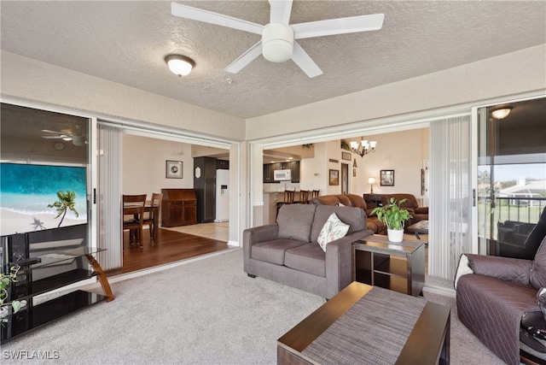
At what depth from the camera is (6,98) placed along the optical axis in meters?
2.43

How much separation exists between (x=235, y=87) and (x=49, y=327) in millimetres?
3150

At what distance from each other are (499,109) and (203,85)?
347 centimetres

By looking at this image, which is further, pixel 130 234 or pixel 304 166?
pixel 304 166

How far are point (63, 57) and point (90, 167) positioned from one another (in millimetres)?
1212

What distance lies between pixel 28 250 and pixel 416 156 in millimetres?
9191

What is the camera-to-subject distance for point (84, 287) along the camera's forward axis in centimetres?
288

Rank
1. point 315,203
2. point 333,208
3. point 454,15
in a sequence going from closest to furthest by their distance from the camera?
point 454,15 < point 333,208 < point 315,203

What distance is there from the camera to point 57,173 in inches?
107

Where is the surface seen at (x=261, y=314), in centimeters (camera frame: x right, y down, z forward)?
(-11, 122, 225)

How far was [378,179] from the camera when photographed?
8.82m

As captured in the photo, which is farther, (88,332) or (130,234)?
(130,234)

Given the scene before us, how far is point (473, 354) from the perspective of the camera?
1689 millimetres

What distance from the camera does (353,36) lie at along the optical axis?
216 cm

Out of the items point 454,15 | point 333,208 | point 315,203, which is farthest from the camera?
point 315,203

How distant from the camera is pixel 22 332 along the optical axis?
1.88 m

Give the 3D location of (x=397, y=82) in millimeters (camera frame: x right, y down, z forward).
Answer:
(1603, -1280, 3117)

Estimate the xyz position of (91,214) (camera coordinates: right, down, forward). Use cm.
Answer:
(-226, 39, 304)

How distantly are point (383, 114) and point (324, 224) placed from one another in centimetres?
166

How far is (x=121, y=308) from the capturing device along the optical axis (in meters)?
2.37

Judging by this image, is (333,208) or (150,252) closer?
(333,208)

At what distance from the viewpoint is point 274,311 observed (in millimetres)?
2301

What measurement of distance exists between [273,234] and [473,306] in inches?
85.3
